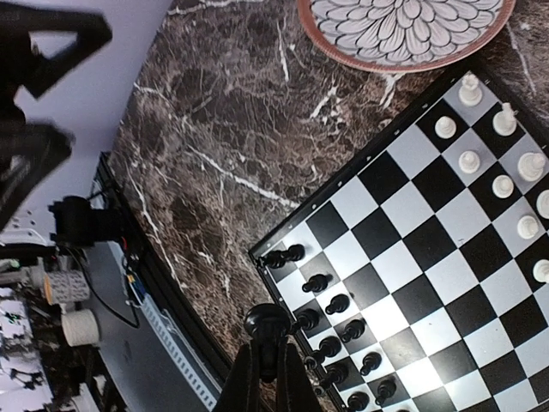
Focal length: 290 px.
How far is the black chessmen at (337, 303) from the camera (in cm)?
24.2
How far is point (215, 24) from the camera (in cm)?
37.3
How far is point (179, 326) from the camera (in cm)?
41.6
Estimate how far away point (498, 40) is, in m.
0.163
